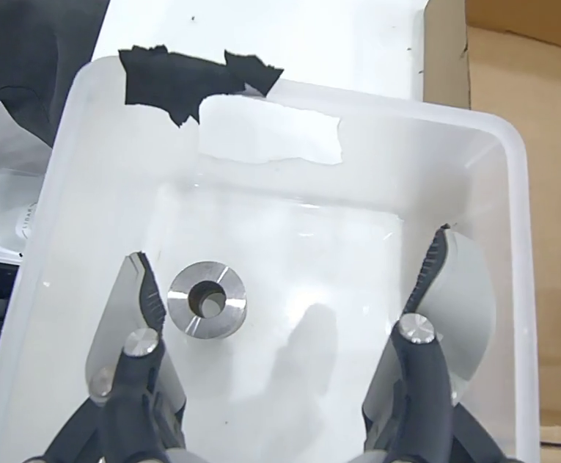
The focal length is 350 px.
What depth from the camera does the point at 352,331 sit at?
219mm

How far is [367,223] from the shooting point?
0.790 ft

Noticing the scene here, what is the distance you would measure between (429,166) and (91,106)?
167mm

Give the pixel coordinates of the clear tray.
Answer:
[511,181]

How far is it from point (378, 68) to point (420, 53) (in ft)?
0.137

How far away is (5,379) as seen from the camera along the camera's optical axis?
112mm

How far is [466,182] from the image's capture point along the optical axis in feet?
0.585

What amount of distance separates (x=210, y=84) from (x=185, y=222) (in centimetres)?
10.3

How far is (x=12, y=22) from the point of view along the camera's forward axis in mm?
348

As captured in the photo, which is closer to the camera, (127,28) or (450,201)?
(450,201)

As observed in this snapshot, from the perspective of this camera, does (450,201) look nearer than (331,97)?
No

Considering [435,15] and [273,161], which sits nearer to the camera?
[273,161]

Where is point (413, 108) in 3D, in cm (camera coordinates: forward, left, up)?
(15.4, -5.8, 5.4)

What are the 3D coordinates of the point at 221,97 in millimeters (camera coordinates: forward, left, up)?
(160, 27, 60)

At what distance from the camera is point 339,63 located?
280mm

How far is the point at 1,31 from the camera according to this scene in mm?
349

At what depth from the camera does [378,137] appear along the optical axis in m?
0.172

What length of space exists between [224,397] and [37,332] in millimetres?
113
